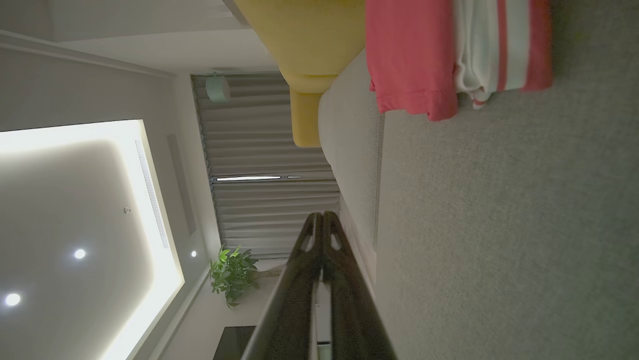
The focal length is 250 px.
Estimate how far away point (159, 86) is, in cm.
303.8
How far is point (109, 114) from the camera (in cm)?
226.9
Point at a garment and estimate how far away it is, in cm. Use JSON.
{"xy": [424, 55], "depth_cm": 14.7}
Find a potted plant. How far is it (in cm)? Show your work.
Pixel: (232, 274)
Edges: (222, 248), (250, 287)
Size in pixels = √((250 − 222)² + (287 − 248)²) = 48 px
Real size ≈ 69.0 cm
Depth = focal length × real size ÷ size in pixels = 250 × 69.0 ÷ 48 = 359.4 cm
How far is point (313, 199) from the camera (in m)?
4.003
